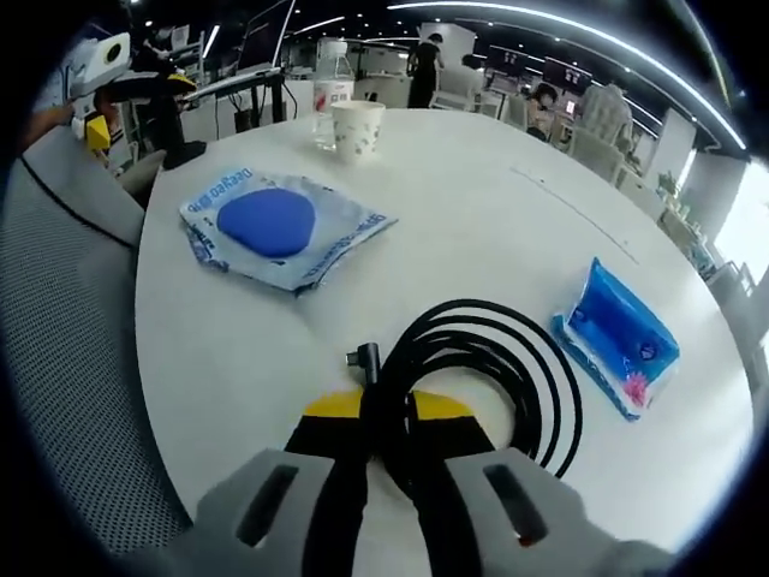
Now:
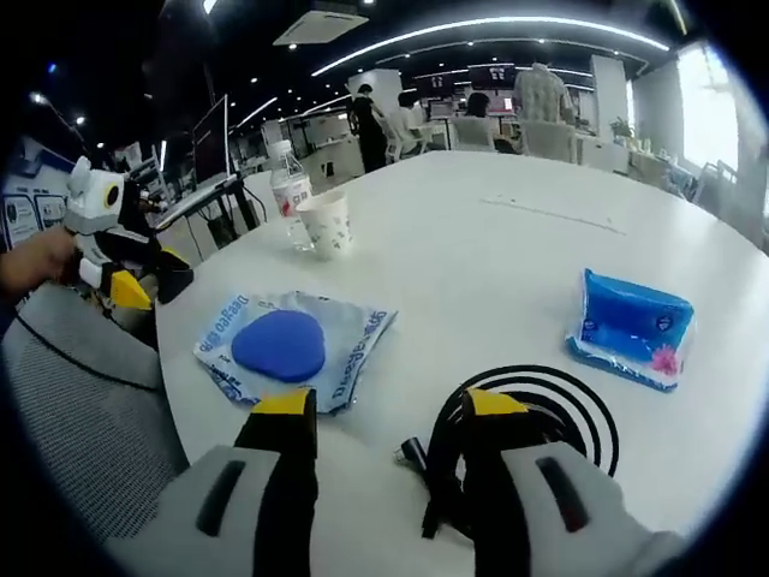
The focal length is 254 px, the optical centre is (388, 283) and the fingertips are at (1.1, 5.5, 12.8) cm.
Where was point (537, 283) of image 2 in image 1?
[542, 256]
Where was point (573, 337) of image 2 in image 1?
[562, 316]
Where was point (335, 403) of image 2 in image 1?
[303, 282]
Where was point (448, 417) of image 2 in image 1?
[415, 338]
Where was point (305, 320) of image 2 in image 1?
[302, 203]
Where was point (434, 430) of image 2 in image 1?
[396, 343]
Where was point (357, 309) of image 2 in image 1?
[358, 207]
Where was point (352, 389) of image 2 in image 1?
[325, 271]
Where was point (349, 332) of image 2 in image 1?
[342, 225]
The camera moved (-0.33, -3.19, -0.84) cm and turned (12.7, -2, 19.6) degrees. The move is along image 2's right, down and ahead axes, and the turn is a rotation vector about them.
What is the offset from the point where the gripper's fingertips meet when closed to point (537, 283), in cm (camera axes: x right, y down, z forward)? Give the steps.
In image 1: (542, 256)
Lens distortion: too large to triangulate
Depth ≈ 23.7 cm
Right of the camera ≈ 15.8 cm
Down from the camera ≈ -0.1 cm
Offset = (right, down, depth) - fingertips = (15.8, -0.1, 23.7) - (1.1, 5.5, 12.8) = (14.7, -5.6, 10.9) cm
Between the fingers? no
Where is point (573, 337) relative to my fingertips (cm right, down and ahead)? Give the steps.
In image 1: (562, 316)
Lens distortion: too large to triangulate
Depth ≈ 16.0 cm
Right of the camera ≈ 14.7 cm
Down from the camera ≈ 4.3 cm
Offset = (right, down, depth) - fingertips = (14.7, 4.3, 16.0) - (1.1, 5.5, 12.8) = (13.6, -1.2, 3.2) cm
Between the fingers? no
